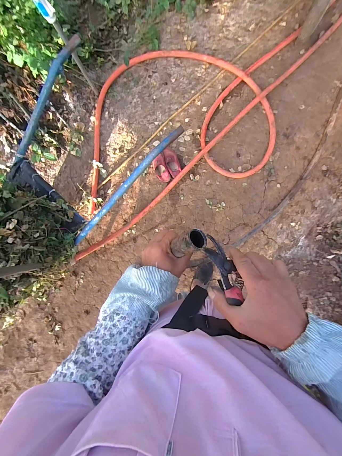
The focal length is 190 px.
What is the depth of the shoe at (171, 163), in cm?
120.4
